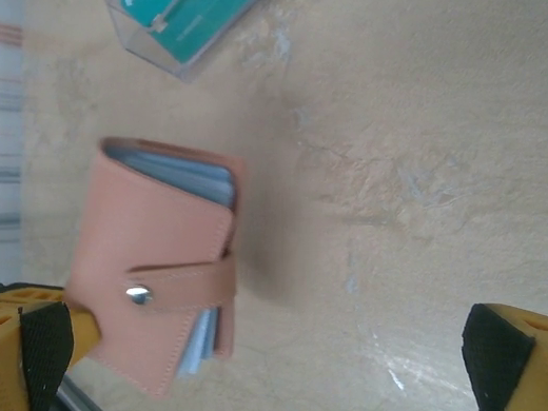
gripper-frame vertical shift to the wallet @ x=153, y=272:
down by 4.5cm
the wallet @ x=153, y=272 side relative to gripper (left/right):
left
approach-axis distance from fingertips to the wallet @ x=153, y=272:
7.0cm
